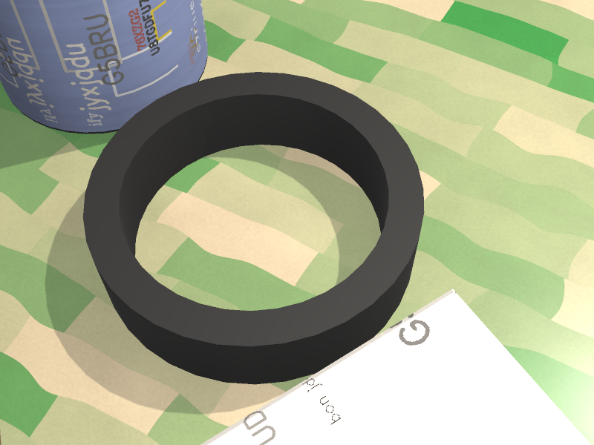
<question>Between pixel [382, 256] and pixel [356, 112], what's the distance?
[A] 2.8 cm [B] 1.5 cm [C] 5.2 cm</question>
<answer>C</answer>
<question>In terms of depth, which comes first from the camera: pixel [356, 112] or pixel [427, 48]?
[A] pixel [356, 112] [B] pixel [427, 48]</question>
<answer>A</answer>
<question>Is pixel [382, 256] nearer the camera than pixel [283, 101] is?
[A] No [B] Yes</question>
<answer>B</answer>
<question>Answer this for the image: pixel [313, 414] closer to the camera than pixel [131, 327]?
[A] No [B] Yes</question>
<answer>B</answer>
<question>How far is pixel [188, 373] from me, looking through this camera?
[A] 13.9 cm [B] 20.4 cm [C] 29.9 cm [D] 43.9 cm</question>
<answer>B</answer>
